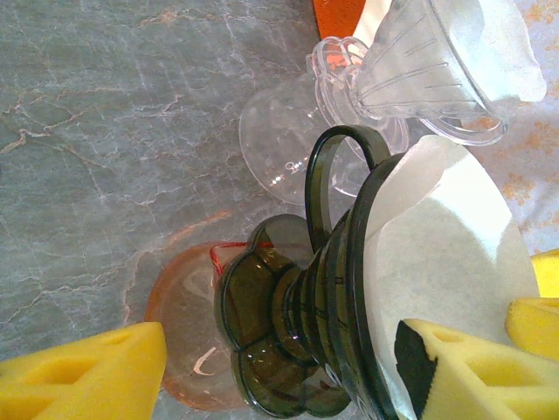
Operator: Please estimate how far the dark smoky dripper at pixel (332,306) lies ahead of the gripper tips along its pointing axis. In metres, please. Format: JSON
Robot: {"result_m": 0.008}
Operator: Side of the dark smoky dripper at pixel (332,306) with respect to the end effector: left or right? Format: JSON
Robot: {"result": "right"}
